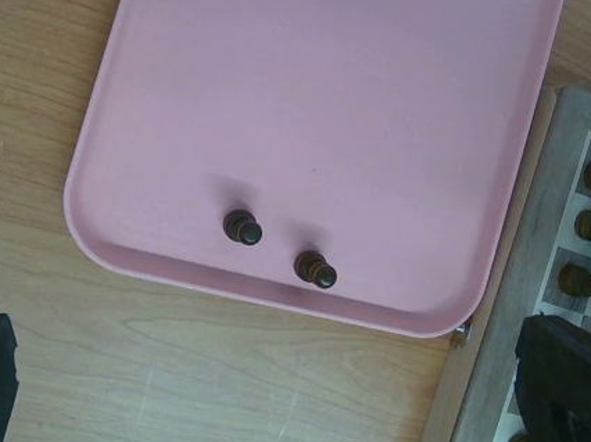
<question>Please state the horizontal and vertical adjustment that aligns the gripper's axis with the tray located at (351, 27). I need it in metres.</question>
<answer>Right 0.043 m, up 0.014 m</answer>
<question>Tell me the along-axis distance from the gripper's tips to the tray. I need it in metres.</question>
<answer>0.206 m</answer>
